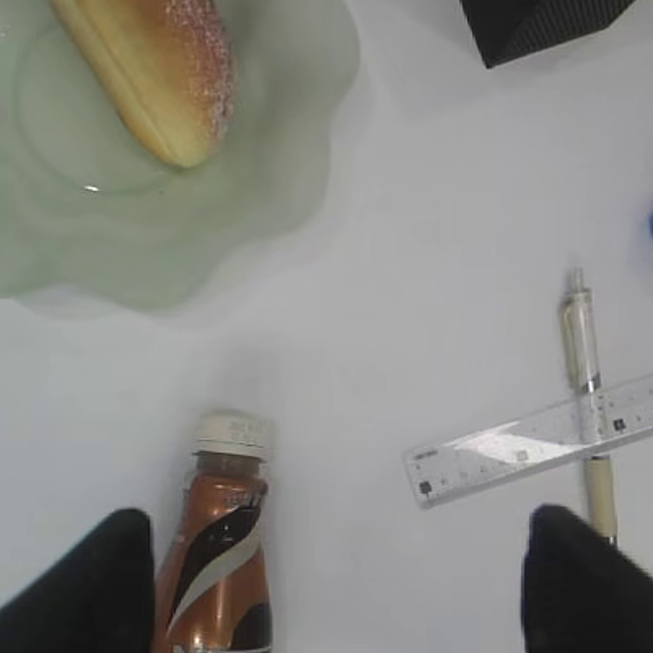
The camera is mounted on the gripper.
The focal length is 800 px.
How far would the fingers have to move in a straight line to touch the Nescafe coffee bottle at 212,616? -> 22.5 centimeters.
